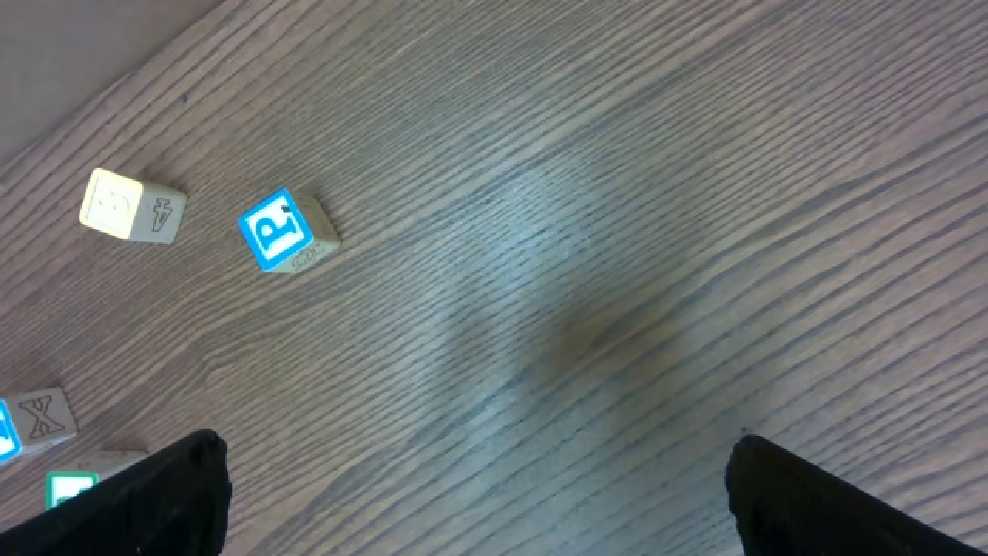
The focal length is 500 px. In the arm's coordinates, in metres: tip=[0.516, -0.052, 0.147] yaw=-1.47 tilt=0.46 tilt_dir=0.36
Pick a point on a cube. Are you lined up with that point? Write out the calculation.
Cube: pixel (131, 209)
Where the gripper would land: (529, 351)
Error right in the image: about -0.194 m
Error up in the image: about 0.067 m
Image right, in the arm's axes = (cos(yaw), sin(yaw)) = (cos(-1.47), sin(-1.47)) = (0.101, -0.995)
Image up, in the arm's axes = (-sin(yaw), cos(yaw)) = (0.995, 0.101)
Move = error right * image right + error up * image up = -0.194 * (0.101, -0.995) + 0.067 * (0.995, 0.101) = (0.047, 0.200) m
Goal = tip + move = (0.516, -0.052) + (0.047, 0.200) = (0.563, 0.148) m
Length of the move = sqrt(0.047^2 + 0.200^2) = 0.205 m
Lined up (within 0.02 m)? 0.205 >= 0.02, so no
